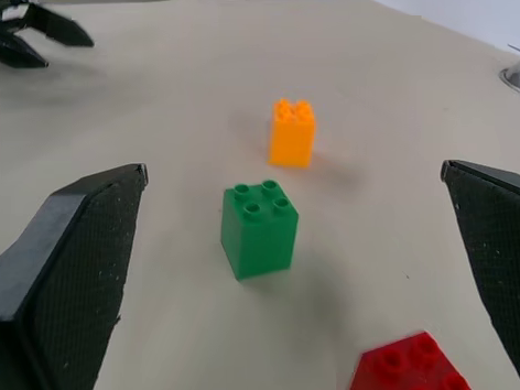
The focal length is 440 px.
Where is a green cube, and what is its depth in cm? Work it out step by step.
Position in the image: (259, 229)
Opposite edges: (254, 185), (265, 273)
Apparent size = √((265 − 254)² + (273 − 185)²) = 89 px
Actual size ≈ 4.8 cm
Depth = focal length × actual size ÷ apparent size = 440 × 4.8 ÷ 89 = 23.7 cm
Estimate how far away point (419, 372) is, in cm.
15.7
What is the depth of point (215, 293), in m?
0.22
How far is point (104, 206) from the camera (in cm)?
7.9
